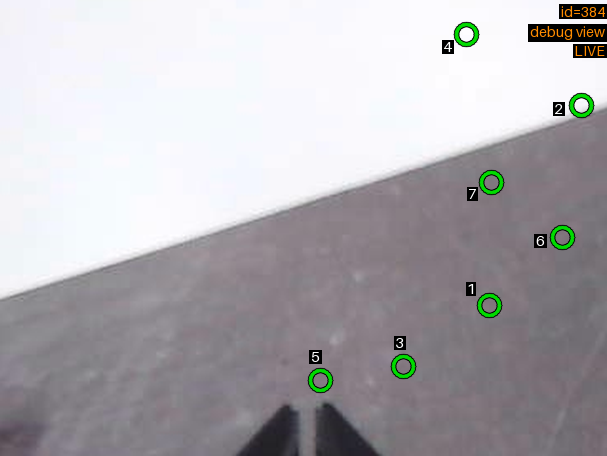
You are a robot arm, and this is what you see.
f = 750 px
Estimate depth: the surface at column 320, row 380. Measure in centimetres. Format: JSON {"answer_cm": 48.7}
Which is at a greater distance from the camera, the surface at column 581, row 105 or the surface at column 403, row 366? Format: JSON {"answer": "surface at column 581, row 105"}
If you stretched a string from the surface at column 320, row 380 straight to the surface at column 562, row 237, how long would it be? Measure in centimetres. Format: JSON {"answer_cm": 20.7}
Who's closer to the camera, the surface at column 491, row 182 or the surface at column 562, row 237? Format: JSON {"answer": "surface at column 562, row 237"}
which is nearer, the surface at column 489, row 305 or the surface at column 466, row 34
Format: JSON {"answer": "surface at column 489, row 305"}
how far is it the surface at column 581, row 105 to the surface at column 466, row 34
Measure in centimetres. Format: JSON {"answer_cm": 13.3}
